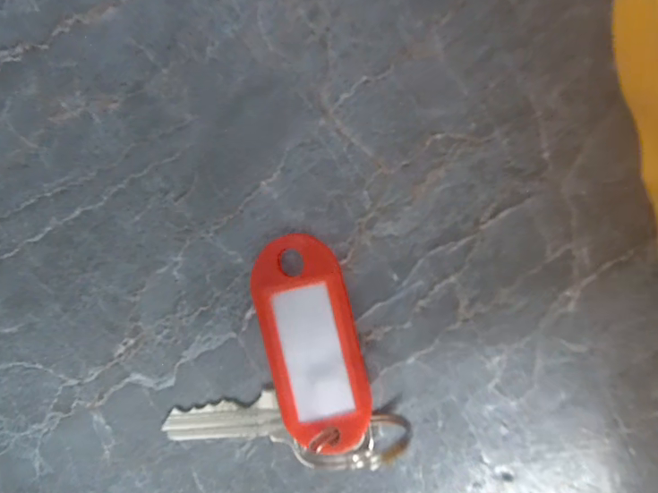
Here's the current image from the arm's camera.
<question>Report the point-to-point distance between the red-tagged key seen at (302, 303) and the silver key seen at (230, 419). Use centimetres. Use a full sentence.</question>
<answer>The distance from the red-tagged key seen at (302, 303) to the silver key seen at (230, 419) is 3.4cm.</answer>
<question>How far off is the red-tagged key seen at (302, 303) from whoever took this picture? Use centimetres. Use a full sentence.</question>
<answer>Along the camera's viewing axis, the red-tagged key seen at (302, 303) is 13.9cm out.</answer>
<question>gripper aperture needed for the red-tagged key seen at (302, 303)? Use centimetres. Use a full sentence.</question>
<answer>The width across the red-tagged key seen at (302, 303) works out to 2.1cm.</answer>
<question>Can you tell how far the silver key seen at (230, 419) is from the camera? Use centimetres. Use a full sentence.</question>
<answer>In this image, the depth of the silver key seen at (230, 419) is roughly 14.8cm.</answer>
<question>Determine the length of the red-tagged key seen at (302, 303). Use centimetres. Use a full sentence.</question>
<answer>In the real world, the longest dimension of the red-tagged key seen at (302, 303) is about 4.9cm.</answer>
